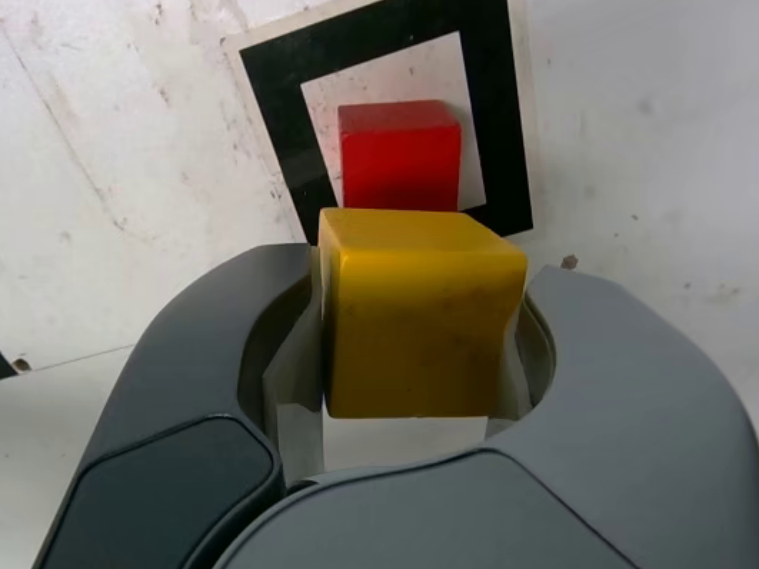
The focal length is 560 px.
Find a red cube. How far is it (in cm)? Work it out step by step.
Pixel: (399, 155)
Opposite edges: (339, 155), (459, 155)
Apparent size = 459 - 339 = 120 px
True size ~ 4.1 cm
Depth = focal length * true size / apparent size = 560 * 4.1 / 120 = 19.1 cm
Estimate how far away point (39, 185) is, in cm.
23.6
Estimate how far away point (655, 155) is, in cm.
22.6
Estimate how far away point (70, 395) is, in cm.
30.3
